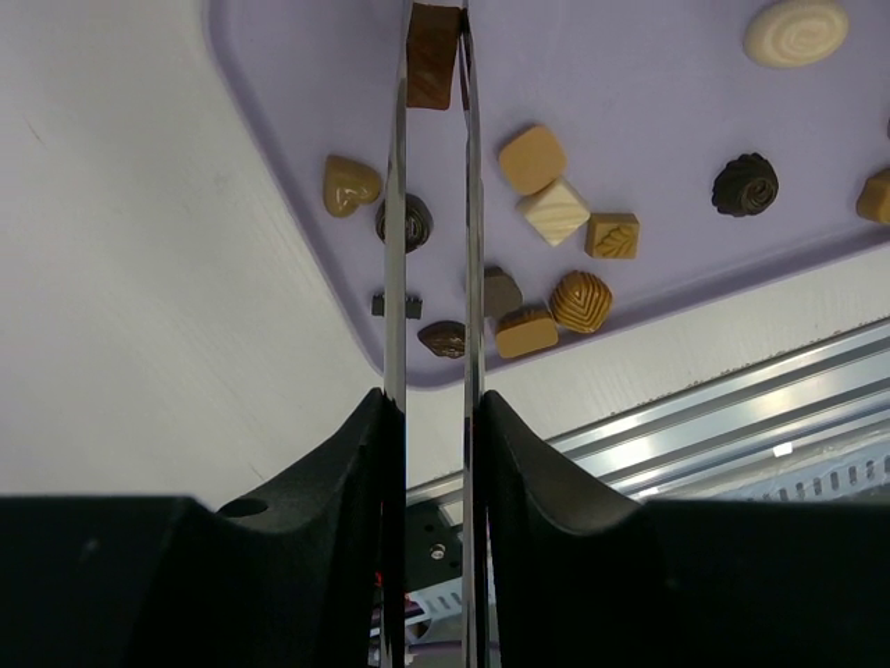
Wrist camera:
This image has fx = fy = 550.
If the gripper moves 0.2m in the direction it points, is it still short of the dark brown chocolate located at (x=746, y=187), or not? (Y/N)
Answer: N
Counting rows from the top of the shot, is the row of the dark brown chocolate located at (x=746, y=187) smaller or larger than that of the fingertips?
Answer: smaller
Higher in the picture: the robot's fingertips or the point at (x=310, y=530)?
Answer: the robot's fingertips
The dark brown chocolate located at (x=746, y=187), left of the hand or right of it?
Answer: right
